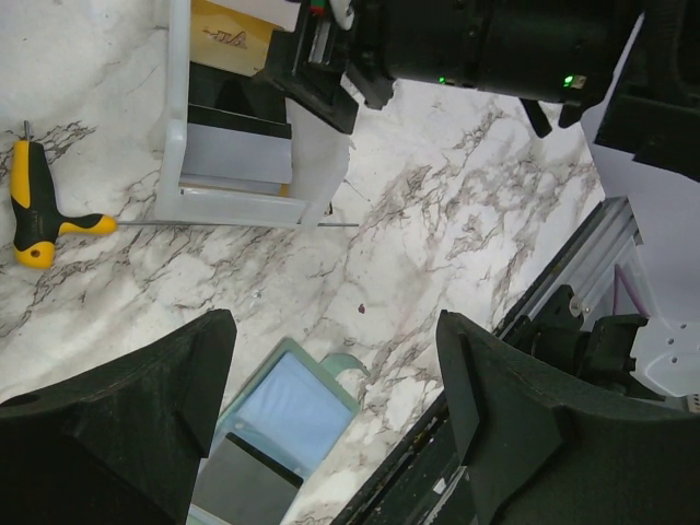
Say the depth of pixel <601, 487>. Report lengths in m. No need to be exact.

Roughly 0.06 m.

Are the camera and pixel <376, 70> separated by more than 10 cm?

Yes.

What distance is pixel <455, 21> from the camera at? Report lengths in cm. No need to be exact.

Roughly 19 cm.

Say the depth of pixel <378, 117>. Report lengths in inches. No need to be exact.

Roughly 17 in.

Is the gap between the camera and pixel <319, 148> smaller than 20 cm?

No.

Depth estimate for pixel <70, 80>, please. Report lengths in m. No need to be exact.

Roughly 0.28 m.

